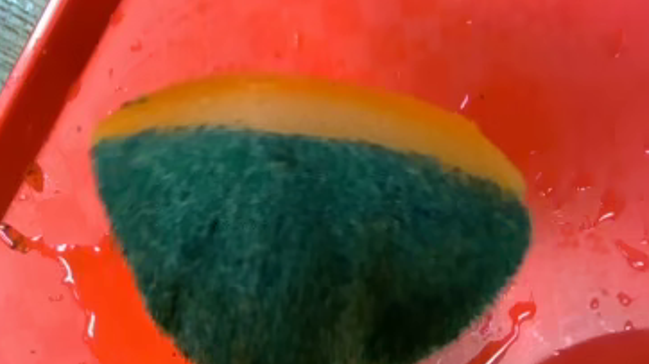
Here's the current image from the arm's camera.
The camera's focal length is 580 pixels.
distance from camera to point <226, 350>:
6.9 centimetres.
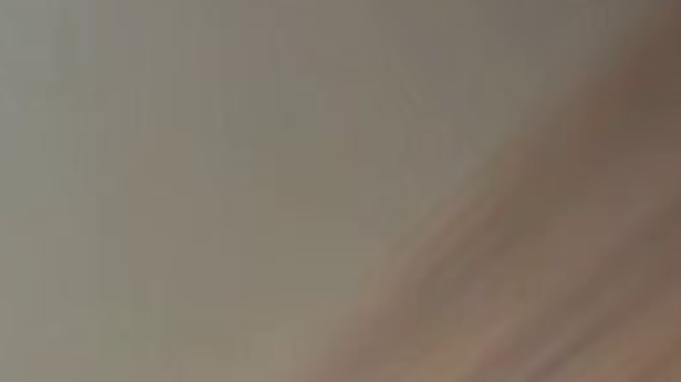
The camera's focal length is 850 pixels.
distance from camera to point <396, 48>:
59.0 centimetres.
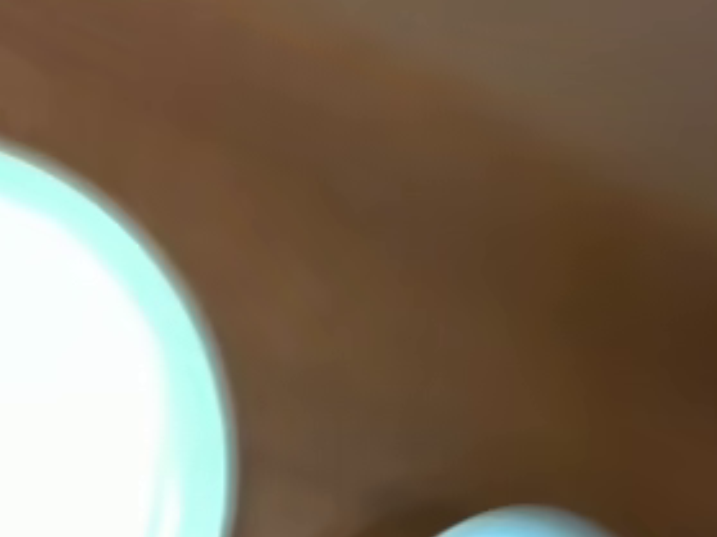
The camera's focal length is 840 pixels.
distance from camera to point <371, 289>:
36.4 centimetres.
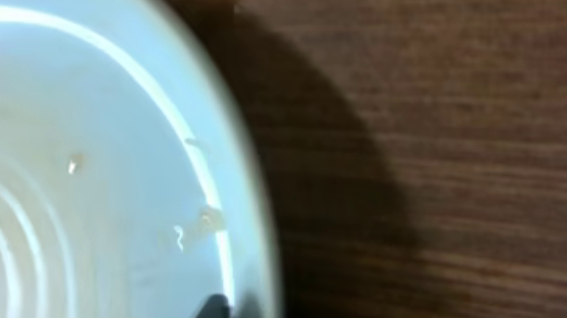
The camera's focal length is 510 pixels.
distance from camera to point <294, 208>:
11.4 centimetres.
